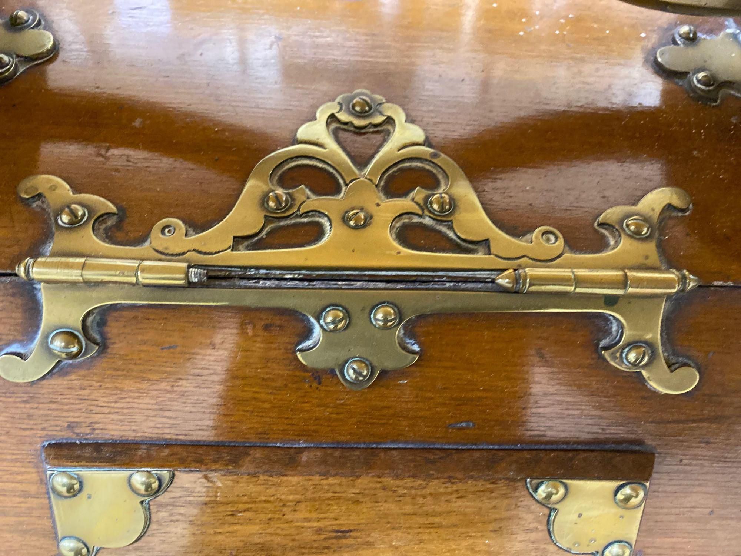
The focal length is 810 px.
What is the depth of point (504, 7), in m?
0.246
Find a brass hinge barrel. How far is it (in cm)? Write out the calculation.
Location: (596, 281)
Edges: (495, 280), (698, 281)
Size in pixels = √((698 − 495)² + (281 − 280)²) = 203 px
Real size ≈ 5.3 cm
Depth = focal length × real size ÷ size in pixels = 810 × 5.3 ÷ 203 = 21.1 cm
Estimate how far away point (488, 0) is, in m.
0.247
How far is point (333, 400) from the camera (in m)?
0.219
